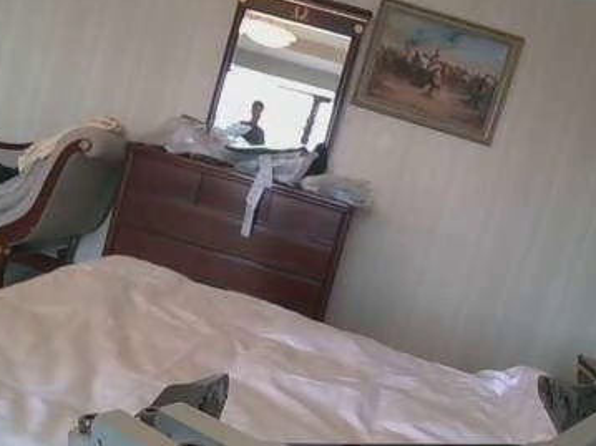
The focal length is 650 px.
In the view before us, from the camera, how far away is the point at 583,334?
11.626 ft

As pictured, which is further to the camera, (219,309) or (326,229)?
(326,229)

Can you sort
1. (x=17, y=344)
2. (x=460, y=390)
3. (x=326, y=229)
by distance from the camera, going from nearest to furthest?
1. (x=17, y=344)
2. (x=460, y=390)
3. (x=326, y=229)

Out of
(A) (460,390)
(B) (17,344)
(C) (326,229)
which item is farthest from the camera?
(C) (326,229)

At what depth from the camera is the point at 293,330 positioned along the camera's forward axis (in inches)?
62.14

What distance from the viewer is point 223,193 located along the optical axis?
3266mm

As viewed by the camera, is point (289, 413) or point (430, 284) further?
point (430, 284)

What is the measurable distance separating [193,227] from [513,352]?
6.269 feet

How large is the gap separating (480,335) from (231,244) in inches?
59.40

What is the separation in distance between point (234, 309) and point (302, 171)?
5.727ft

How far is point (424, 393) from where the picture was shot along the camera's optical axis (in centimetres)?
141.8

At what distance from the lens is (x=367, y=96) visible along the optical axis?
11.886 feet

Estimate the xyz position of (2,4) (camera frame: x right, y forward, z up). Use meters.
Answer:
(-1.676, 3.871, 1.250)

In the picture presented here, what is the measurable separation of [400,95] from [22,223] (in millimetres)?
2037

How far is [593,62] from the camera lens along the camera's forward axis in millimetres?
3459

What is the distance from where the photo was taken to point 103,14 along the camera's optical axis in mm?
3799

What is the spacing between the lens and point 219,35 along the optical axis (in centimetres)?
372.1

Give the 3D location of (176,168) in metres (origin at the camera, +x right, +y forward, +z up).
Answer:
(-0.591, 3.287, 0.269)

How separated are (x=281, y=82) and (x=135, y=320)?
98.97 inches

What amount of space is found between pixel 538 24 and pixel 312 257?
5.890 feet

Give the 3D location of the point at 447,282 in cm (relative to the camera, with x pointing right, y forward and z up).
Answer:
(85.1, 363.5, -34.1)

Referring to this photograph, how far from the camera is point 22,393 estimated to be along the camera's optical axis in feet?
2.92

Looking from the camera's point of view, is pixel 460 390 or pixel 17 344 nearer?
pixel 17 344
